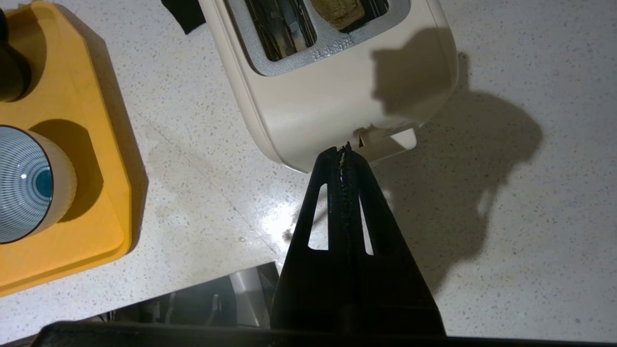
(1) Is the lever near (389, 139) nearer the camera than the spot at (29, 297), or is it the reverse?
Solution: lever near (389, 139)
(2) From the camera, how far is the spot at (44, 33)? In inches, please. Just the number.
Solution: 14.7
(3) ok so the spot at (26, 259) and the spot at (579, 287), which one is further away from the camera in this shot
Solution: spot at (26, 259)
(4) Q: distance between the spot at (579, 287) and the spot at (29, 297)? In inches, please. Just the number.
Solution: 24.7
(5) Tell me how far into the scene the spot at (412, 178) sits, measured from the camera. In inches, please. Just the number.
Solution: 13.1
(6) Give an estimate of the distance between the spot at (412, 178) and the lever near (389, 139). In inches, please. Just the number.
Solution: 6.4
